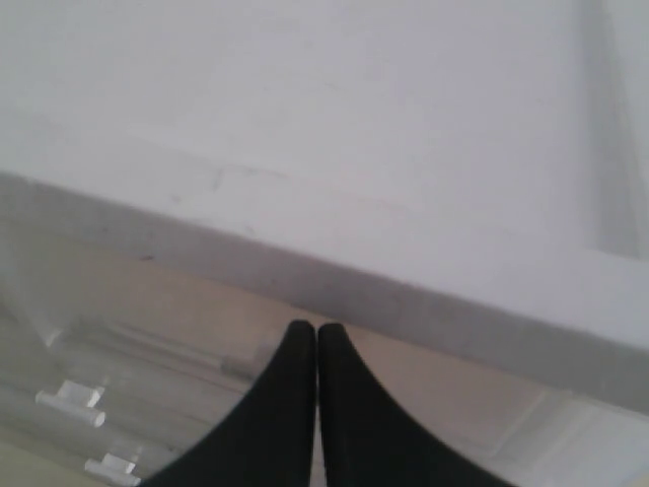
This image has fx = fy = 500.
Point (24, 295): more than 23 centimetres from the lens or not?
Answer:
No.
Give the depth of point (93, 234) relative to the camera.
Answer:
10.2 centimetres.
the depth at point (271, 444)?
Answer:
6.8 centimetres.
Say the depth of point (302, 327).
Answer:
11.0 centimetres.
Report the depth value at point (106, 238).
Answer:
10.2 centimetres.
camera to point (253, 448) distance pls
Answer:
6.6 centimetres.
